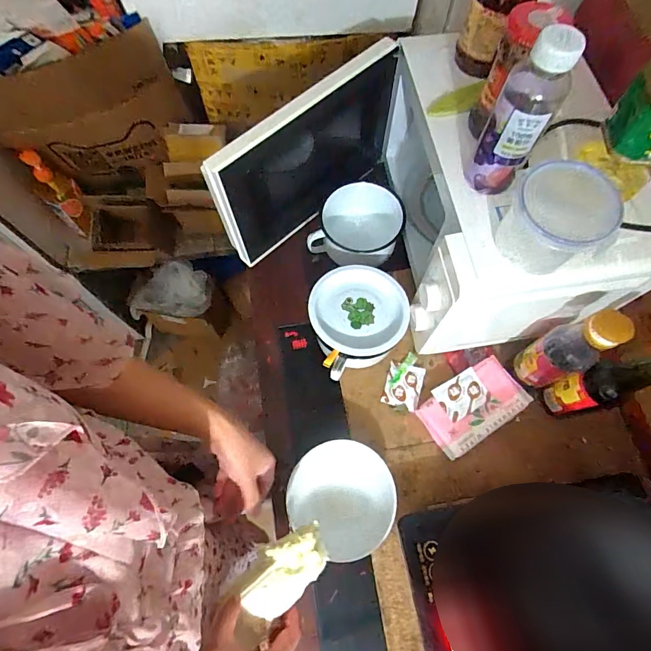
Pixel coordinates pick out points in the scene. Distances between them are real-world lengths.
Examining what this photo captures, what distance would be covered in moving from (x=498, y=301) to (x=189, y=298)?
968 millimetres

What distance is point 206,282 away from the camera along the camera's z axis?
121.8 centimetres

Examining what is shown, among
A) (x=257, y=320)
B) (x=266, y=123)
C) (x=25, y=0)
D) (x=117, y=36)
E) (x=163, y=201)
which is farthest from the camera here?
(x=257, y=320)

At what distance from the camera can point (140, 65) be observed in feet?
2.458

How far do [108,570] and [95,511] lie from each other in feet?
0.159

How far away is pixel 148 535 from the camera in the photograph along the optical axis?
0.211m

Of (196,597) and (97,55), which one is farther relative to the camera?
(97,55)

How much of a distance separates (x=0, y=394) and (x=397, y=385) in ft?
1.776

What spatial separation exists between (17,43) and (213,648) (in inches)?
33.87

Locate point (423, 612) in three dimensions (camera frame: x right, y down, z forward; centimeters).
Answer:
(12.7, 37.1, 51.3)

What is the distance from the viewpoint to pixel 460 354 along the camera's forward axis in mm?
675

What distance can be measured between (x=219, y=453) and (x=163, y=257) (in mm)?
753

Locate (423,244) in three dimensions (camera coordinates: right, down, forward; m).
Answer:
(0.175, -0.145, 0.710)

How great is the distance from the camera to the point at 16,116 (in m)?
0.733

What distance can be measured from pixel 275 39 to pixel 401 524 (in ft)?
2.790

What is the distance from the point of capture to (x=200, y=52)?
2.484ft

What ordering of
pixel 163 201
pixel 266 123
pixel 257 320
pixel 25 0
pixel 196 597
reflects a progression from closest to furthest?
pixel 196 597, pixel 266 123, pixel 25 0, pixel 163 201, pixel 257 320

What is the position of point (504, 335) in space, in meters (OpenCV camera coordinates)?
(0.281, 0.016, 0.621)

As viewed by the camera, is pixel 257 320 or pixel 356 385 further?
pixel 257 320

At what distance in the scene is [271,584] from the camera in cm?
41.5

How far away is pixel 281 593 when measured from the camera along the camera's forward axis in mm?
416

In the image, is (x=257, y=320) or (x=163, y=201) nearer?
(x=163, y=201)

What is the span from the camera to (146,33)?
702 millimetres
